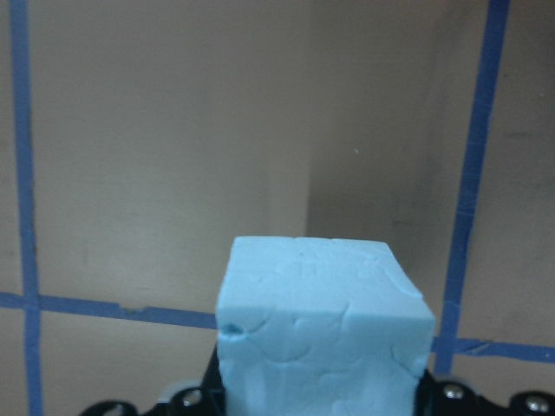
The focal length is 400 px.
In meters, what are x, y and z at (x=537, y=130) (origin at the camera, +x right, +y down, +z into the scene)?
(0.131, -0.040, 0.204)

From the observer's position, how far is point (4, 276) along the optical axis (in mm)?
238

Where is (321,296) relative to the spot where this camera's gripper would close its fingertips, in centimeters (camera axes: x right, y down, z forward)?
(0.0, -3.2, -4.5)

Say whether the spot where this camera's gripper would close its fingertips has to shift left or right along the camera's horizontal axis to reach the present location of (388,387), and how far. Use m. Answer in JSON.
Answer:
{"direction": "right", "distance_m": 0.019}

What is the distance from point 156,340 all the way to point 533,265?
0.217 metres

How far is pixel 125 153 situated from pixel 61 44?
6.5cm

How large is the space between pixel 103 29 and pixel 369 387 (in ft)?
0.680

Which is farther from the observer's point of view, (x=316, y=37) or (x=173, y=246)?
(x=173, y=246)

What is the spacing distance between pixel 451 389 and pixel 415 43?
0.161 m

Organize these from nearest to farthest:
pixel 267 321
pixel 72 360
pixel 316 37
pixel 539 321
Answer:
pixel 267 321 < pixel 316 37 < pixel 539 321 < pixel 72 360

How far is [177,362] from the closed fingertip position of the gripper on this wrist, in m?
0.115

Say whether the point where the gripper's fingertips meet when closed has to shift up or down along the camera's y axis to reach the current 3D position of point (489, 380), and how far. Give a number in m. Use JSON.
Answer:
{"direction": "down", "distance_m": 0.042}

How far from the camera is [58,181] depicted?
0.740 feet

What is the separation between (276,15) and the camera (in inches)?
7.94

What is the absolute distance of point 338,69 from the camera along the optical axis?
0.205 m

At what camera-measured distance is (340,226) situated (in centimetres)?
22.0

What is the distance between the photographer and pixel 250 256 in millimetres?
139

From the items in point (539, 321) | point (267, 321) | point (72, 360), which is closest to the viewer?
point (267, 321)

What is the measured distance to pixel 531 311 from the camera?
22.2 centimetres

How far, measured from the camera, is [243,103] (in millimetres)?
211

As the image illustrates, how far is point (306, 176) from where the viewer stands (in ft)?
0.709

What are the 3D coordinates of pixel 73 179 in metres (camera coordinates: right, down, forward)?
(-0.115, -0.016, 0.225)

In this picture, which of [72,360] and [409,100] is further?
[72,360]

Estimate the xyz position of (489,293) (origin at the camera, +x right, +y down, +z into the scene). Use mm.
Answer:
(116, 47, 222)

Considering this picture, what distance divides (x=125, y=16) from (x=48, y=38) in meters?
0.044

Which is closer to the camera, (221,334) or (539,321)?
(221,334)

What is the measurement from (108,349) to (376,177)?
7.38 inches
